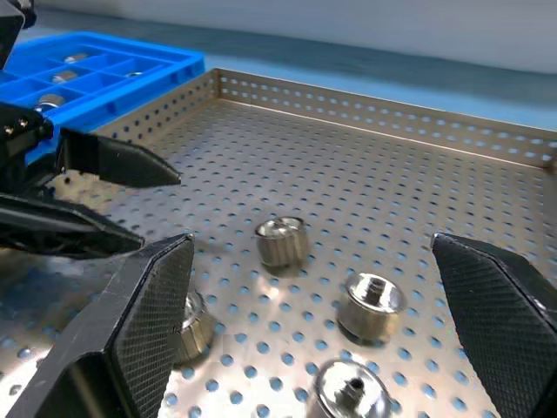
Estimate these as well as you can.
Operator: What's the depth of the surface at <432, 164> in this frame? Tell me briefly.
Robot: Approximately 0.359 meters.
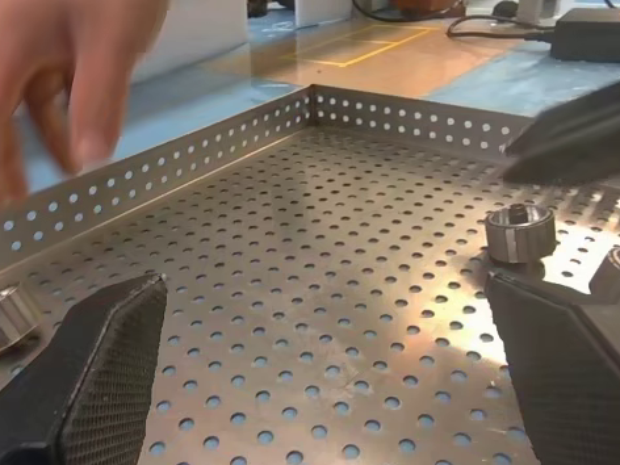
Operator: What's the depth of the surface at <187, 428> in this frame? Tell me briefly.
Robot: Approximately 0.204 meters.
